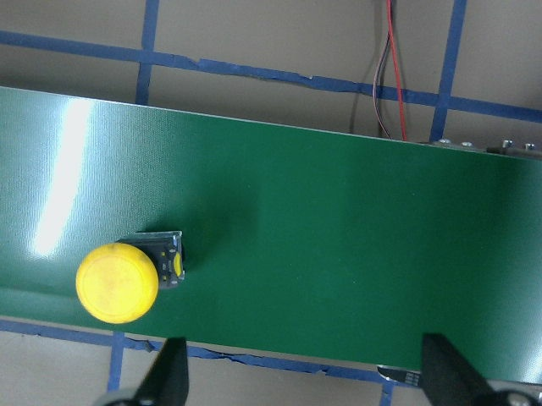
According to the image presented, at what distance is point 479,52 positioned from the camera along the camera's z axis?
30.5 cm

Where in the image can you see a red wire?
[396, 68]

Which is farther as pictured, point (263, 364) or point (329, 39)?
point (263, 364)

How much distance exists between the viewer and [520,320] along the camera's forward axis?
10.27 inches

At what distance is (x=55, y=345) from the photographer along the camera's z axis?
33.9cm

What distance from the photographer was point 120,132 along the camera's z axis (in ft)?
0.815

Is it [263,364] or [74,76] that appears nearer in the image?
[74,76]

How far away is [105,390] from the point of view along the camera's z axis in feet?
1.126

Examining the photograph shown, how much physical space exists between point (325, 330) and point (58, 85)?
0.908ft

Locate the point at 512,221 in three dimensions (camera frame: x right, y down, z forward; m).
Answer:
(0.153, 0.013, 0.253)

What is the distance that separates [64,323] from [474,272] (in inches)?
10.74

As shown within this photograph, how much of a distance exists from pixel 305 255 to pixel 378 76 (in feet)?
0.511

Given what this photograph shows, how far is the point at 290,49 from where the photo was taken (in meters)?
0.306

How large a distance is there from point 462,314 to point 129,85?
297 millimetres

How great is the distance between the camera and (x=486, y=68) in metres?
0.307

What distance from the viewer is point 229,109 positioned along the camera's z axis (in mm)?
312

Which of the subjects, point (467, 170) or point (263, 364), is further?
point (263, 364)

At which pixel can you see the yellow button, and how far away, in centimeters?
(116, 282), 20.2 centimeters

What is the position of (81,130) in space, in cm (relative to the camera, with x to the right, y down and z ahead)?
(-12.3, -4.4, 24.8)
